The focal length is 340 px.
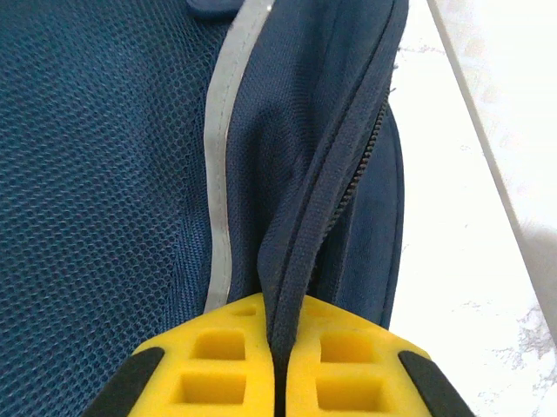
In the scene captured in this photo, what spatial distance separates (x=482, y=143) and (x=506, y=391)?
0.935 feet

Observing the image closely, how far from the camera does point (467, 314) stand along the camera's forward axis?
350 mm

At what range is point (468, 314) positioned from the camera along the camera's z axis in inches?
13.81

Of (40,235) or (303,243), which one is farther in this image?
(40,235)

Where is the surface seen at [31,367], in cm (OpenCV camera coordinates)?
(-7.6, 4.9, 10.4)

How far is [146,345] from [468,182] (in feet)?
1.361

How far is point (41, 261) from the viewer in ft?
0.368

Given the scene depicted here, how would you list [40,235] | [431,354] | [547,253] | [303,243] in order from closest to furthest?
[303,243]
[40,235]
[431,354]
[547,253]

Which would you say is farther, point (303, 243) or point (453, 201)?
point (453, 201)

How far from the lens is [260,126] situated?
0.391ft

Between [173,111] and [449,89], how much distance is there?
38.9cm

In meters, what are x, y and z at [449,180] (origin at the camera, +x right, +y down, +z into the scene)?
(0.193, -0.030, 0.379)

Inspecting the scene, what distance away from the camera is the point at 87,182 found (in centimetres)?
12.3

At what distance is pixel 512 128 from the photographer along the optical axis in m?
0.421

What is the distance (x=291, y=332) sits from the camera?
65 mm

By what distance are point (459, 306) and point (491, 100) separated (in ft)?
0.880

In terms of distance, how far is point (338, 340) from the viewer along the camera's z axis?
0.232ft

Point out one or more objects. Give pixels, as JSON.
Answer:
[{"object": "zipper", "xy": [352, 175]}, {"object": "student bag", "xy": [96, 191]}]
